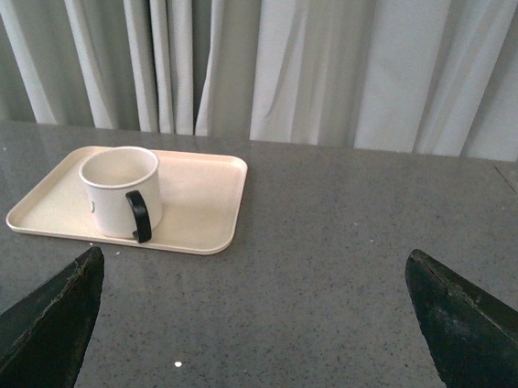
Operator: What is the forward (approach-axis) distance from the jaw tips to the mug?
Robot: Close to 35.5 centimeters.
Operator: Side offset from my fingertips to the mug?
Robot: Roughly 15.3 centimeters left for the mug.
